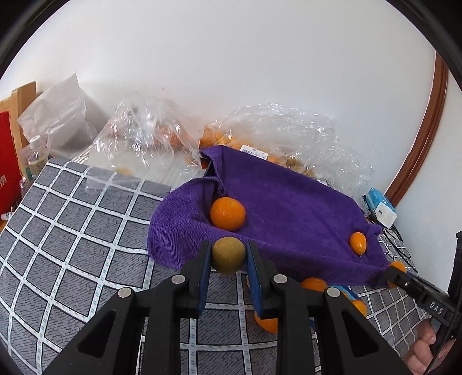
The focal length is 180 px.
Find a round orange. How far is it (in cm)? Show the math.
Pixel: (227, 213)
Endpoints: (210, 209), (245, 219)
Apparent size = sqrt((245 - 210)^2 + (219 - 209)^2) = 36 px
Actual size: about 4.0 cm
Distance = focal length * actual size / apparent size = 180 * 4.0 / 36 = 20.0 cm
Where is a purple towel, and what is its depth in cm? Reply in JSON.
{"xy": [289, 208], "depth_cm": 28.3}
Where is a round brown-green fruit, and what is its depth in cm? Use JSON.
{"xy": [228, 254], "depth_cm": 10.6}
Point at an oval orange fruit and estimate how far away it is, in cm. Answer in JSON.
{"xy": [358, 243], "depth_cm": 23.7}
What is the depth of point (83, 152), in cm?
23.5
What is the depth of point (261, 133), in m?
0.374
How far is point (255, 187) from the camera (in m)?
0.300
